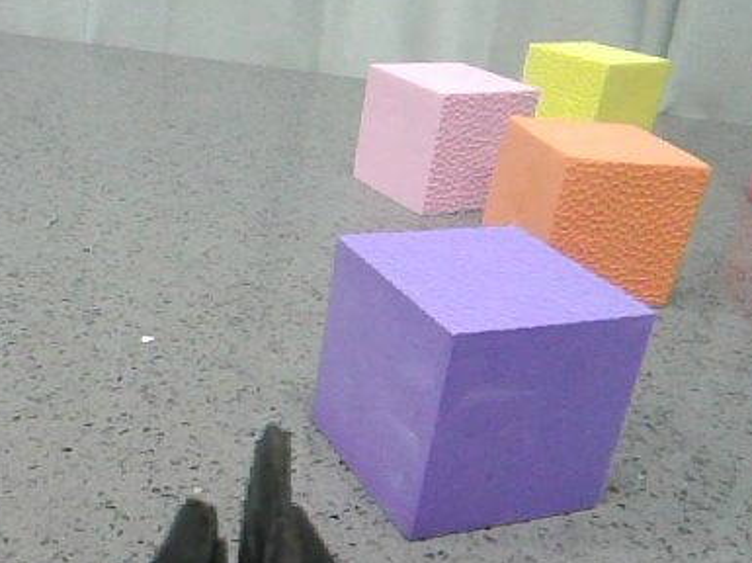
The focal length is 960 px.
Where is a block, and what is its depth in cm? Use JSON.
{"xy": [481, 358], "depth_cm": 22.3}
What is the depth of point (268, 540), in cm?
10.9
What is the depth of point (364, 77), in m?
0.765
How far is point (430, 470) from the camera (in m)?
0.233
